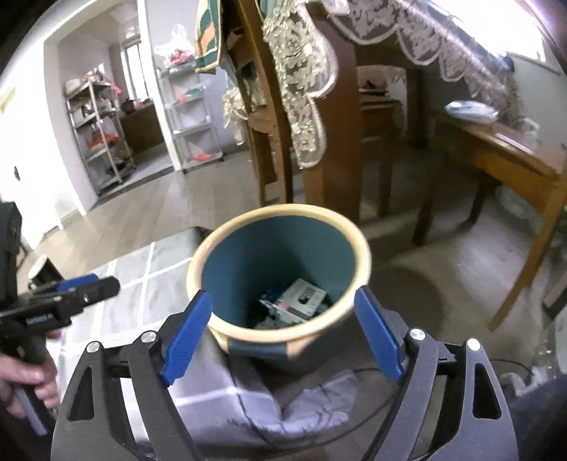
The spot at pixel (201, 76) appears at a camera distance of 122 cm.
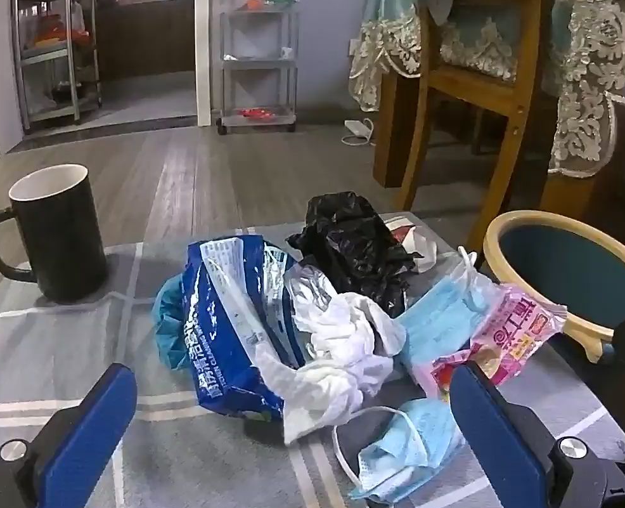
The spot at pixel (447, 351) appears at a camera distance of 27 cm.
